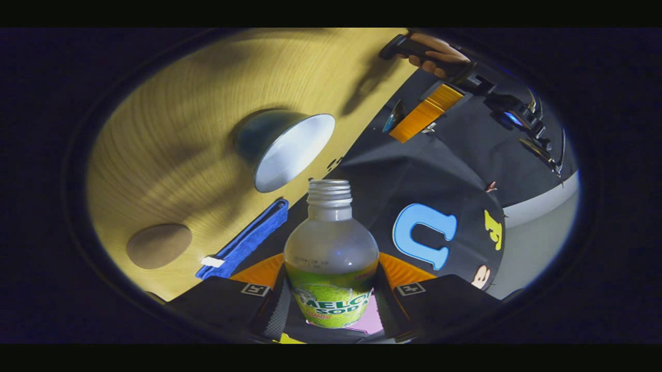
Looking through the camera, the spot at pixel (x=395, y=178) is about 59.5 centimeters away.
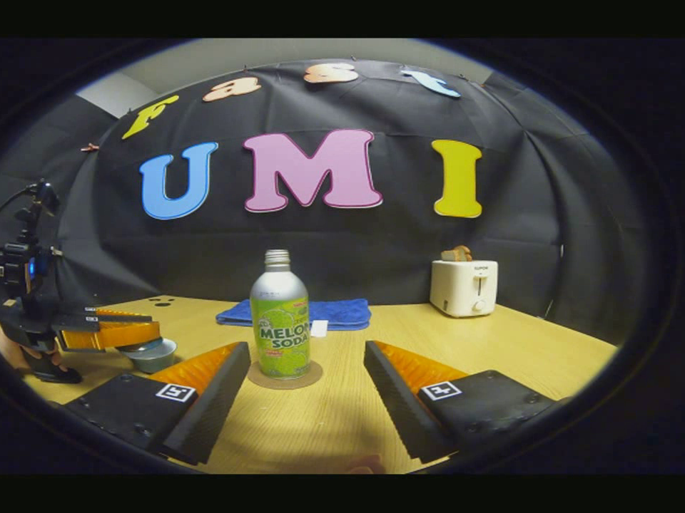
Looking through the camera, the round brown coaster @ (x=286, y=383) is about 23.3 centimeters away.
